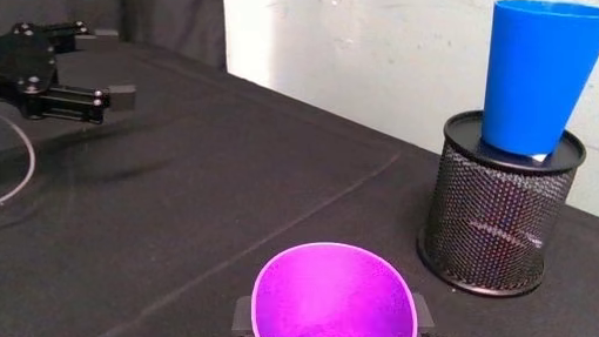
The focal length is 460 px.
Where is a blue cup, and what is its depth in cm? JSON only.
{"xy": [546, 45], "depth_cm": 23.7}
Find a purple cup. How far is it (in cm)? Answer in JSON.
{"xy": [332, 309], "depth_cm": 17.3}
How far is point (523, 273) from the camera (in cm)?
29.8
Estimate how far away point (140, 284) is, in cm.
30.1
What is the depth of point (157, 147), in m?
0.475
